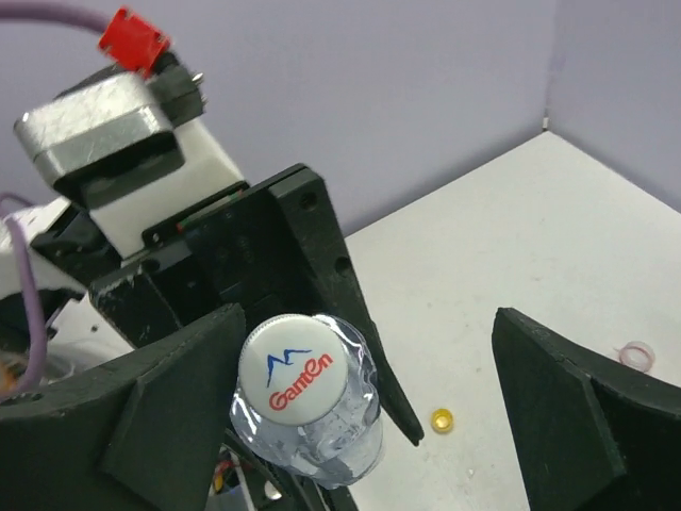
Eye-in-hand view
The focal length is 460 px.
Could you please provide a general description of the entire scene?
A clear bottle with a white cap marked "GanTen" is next to a black robotic gripper, while the dark fingers of another gripper appear at the left and right edges. Behind them is a white surface with a small yellow ring and a pale pinkish ring on it. Plain, pale purplish-grey walls form the background.
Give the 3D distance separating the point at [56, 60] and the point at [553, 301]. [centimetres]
I get 74.0 cm.
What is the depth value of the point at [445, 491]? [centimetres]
Roughly 57.1 cm from the viewpoint.
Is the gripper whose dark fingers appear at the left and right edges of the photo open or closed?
The gripper is open, with its two fingers apart.
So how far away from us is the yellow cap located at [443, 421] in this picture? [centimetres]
The yellow cap located at [443, 421] sits about 62.4 cm away.
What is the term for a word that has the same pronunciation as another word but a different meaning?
A homophone
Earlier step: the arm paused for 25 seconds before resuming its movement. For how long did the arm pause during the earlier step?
The arm paused for 25 seconds.
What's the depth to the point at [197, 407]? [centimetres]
Roughly 11.2 cm from the viewpoint.
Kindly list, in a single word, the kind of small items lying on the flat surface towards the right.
Rings
